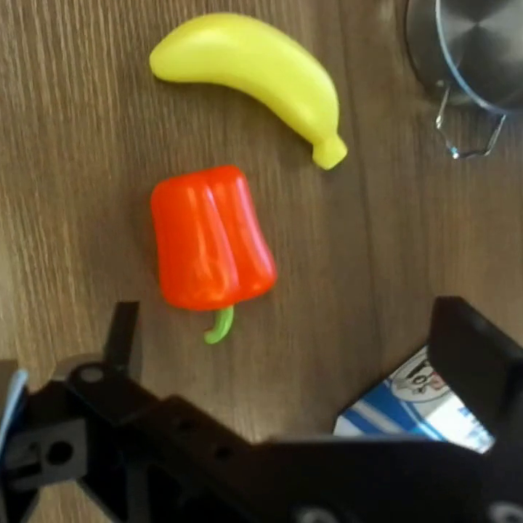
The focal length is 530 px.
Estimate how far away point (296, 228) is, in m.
0.267
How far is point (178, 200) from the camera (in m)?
0.220
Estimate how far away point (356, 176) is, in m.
0.271
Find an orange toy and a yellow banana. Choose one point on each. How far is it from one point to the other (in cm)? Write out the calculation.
Orange toy: at (208, 237), depth ≈ 22.0 cm
Yellow banana: at (264, 63), depth ≈ 21.7 cm
Gap in the image plane ≈ 7.4 cm
Depth gap = 22.0 - 21.7 = 0.3 cm
Distance = √(gap in the image plane² + depth gap²) = √(7.4² + 0.3²) = 7.4 cm
